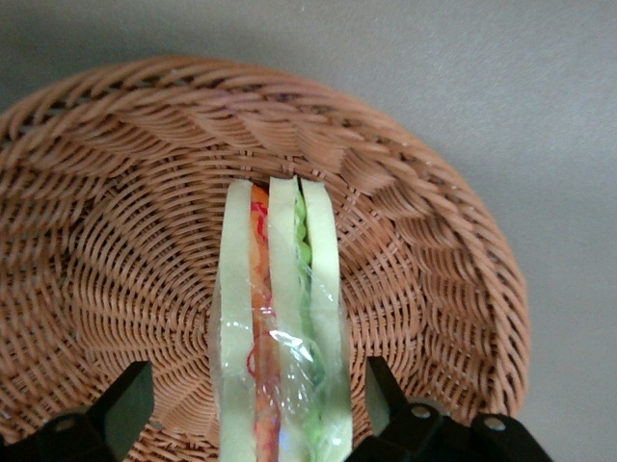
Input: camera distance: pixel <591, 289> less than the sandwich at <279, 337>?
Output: no
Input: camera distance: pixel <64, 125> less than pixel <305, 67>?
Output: yes
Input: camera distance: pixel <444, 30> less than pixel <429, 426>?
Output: no
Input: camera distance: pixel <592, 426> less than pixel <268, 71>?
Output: no
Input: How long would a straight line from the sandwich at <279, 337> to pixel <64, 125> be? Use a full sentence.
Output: The distance separating the sandwich at <279, 337> and pixel <64, 125> is roughly 11.3 centimetres.
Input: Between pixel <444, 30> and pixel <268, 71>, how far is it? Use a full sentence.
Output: Pixel <268, 71> and pixel <444, 30> sit about 9.1 centimetres from each other.
